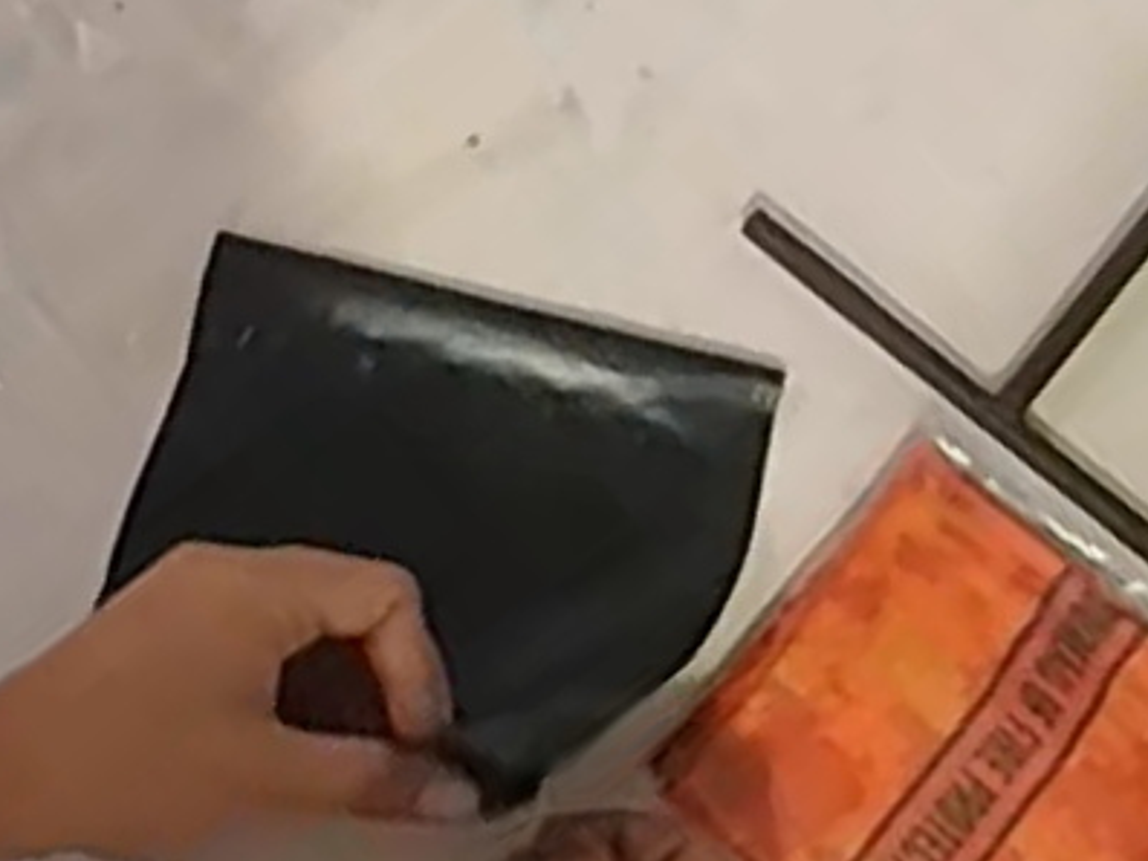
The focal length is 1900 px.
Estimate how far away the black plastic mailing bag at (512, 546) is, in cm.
50.7
